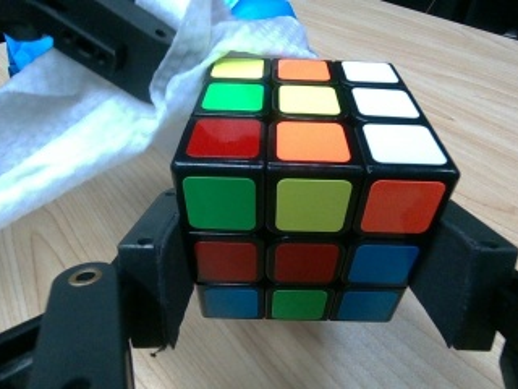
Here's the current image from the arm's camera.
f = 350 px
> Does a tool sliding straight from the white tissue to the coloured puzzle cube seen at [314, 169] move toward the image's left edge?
no
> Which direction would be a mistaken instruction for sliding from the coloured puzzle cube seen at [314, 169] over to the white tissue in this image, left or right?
right
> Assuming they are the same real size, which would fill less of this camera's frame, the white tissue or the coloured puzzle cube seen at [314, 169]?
the white tissue
